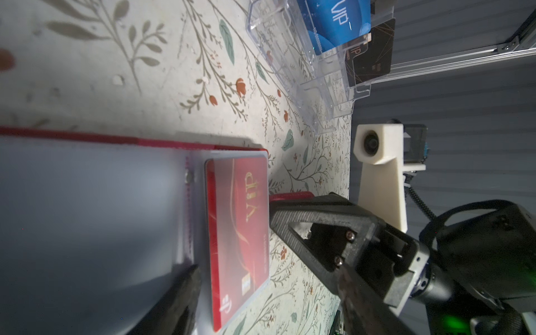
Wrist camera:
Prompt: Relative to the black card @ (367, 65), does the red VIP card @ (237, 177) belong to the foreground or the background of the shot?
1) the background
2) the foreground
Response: 2

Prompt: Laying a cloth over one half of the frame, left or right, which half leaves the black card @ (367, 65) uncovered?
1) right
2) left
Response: 2

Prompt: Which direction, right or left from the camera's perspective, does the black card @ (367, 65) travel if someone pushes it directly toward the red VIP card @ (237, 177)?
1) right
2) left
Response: 2

